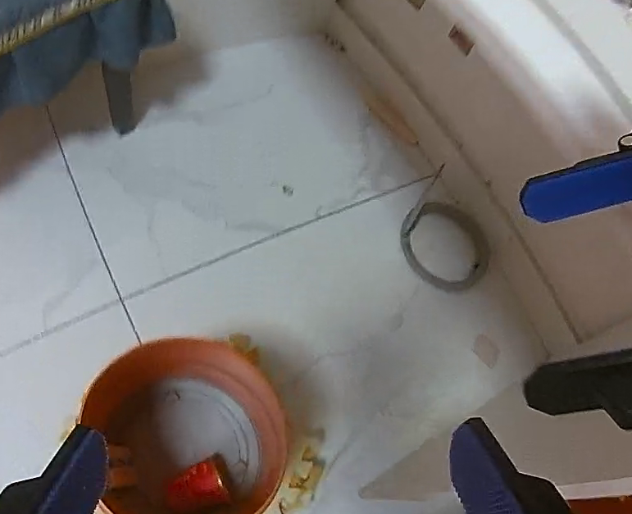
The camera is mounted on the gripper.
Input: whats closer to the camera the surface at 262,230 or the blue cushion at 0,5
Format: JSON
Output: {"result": "blue cushion at 0,5"}
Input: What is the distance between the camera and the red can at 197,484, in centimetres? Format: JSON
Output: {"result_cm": 61.7}
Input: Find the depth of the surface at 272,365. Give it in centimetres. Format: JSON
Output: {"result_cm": 86.0}
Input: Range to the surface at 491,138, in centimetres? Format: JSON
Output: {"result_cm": 100.0}
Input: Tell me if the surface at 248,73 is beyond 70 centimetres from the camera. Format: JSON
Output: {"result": true}
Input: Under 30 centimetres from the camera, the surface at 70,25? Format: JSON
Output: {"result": false}
